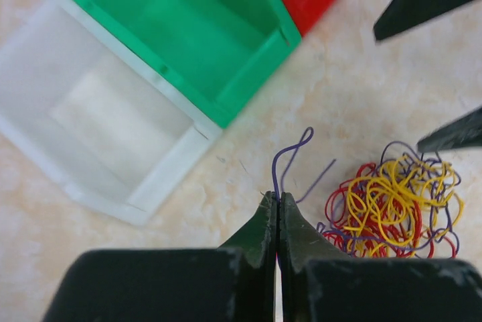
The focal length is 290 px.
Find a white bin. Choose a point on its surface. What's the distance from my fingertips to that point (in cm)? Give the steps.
Where the fingertips would meet: pixel (279, 198), depth ~ 14.9 cm
White bin: pixel (106, 127), depth ~ 31.1 cm
Forward = object depth - fingertip depth = 31.1 - 14.9 = 16.2 cm
Right of the fingertips ~ -18.7 cm
Down from the fingertips ~ -5.6 cm
Distance = sqrt(forward**2 + right**2 + down**2) = sqrt(16.2**2 + (-18.7)**2 + (-5.6)**2) = 25.4 cm
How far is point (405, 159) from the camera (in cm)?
30.0
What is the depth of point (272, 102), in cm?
31.3
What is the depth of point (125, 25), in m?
0.317
